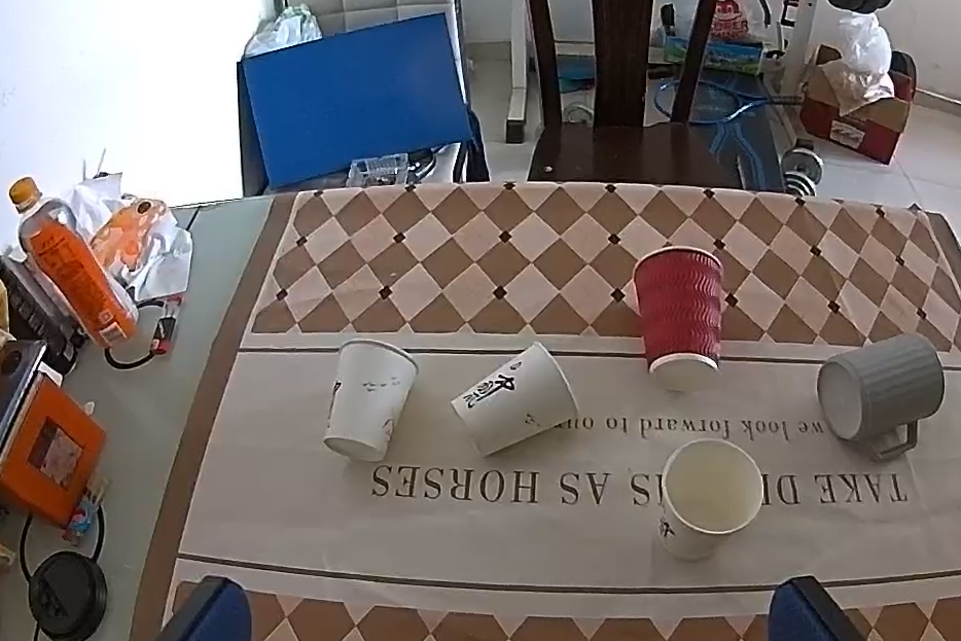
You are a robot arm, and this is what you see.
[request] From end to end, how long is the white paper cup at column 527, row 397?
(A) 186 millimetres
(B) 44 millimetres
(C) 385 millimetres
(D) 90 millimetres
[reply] (D) 90 millimetres
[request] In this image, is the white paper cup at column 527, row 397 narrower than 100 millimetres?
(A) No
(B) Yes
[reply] (B) Yes
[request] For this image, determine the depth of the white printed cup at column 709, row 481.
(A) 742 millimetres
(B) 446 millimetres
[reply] (B) 446 millimetres
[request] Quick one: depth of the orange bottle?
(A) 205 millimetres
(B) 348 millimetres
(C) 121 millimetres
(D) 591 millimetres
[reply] (D) 591 millimetres
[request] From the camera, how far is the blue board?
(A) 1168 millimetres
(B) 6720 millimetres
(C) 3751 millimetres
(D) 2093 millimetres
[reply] (A) 1168 millimetres
